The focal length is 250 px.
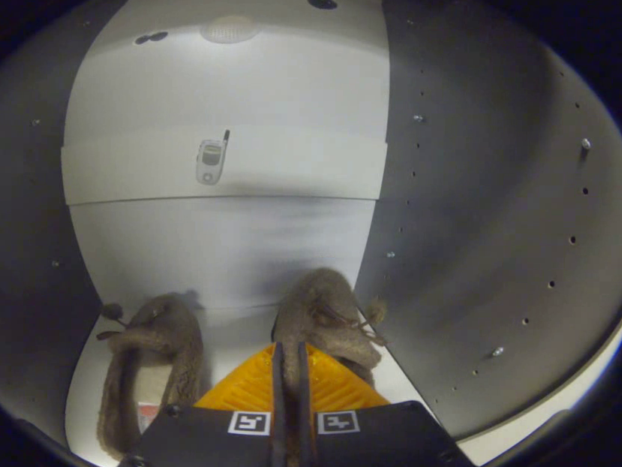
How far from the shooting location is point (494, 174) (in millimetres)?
121

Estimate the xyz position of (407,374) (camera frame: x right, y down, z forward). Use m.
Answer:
(0.098, 0.153, 0.188)

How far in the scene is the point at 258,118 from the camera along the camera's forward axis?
0.192 m

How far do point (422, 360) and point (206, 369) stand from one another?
19.5 centimetres

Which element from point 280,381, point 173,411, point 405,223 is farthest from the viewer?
point 405,223

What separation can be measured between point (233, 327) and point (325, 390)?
17.7 cm

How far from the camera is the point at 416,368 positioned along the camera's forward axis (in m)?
0.178

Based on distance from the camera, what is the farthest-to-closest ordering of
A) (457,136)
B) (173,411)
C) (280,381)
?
(457,136), (280,381), (173,411)

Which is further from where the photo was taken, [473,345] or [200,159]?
[200,159]

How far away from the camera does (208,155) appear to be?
192 mm

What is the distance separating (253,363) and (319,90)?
252mm

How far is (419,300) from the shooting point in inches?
7.48

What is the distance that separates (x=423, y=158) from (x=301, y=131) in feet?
0.365

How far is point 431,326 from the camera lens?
0.172m

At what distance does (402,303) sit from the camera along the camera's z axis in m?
0.213

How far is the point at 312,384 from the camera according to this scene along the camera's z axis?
0.303ft

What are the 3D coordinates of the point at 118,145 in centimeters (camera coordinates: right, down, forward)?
(-17.0, -9.6, 15.7)

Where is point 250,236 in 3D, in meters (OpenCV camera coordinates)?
(-0.059, 0.003, 0.237)

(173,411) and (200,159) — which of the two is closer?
(173,411)

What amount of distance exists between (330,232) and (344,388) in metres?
0.192

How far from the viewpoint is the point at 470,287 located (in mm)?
141

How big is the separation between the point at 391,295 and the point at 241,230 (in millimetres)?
166

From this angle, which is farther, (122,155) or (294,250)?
(294,250)
